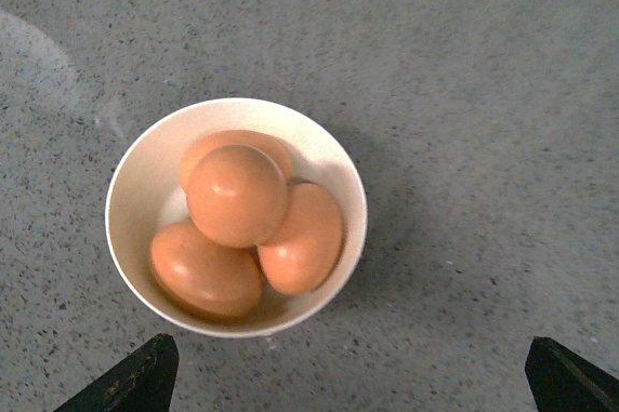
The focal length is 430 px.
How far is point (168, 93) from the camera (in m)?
0.269
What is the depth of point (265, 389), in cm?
21.6
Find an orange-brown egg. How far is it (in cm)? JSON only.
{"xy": [209, 278], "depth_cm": 18.9}
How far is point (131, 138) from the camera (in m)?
0.255
